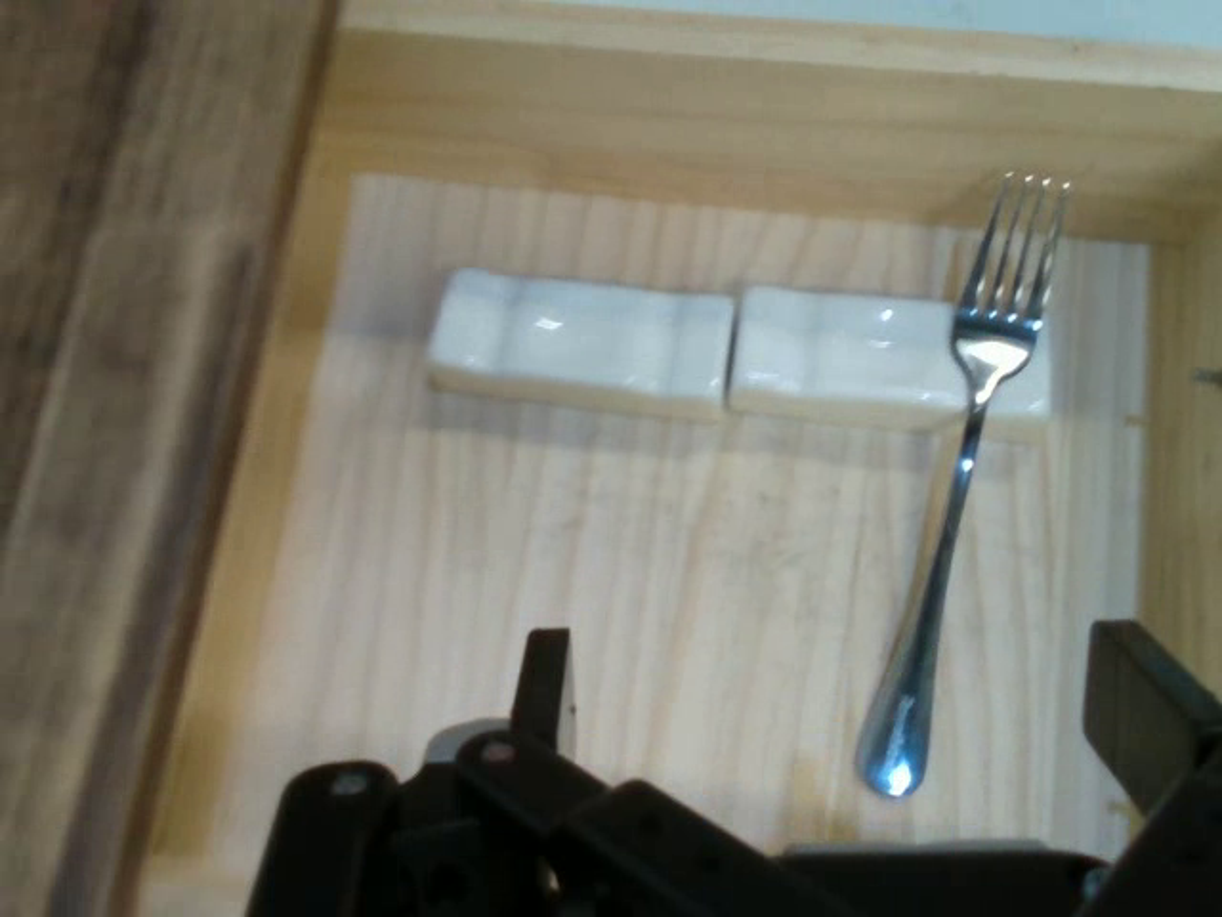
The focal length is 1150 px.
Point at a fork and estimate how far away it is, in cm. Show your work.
Position in the image: (995, 329)
Opposite edges: (875, 790), (1035, 178)
Size in the image = √((1035 − 875)² + (790 − 178)²) = 633 px
True size ≈ 20.7 cm
Distance from the camera = focal length × true size / size in the image = 1150 × 20.7 / 633 = 37.6 cm
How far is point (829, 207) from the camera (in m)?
0.42
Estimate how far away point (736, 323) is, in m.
0.40
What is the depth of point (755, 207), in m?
0.43
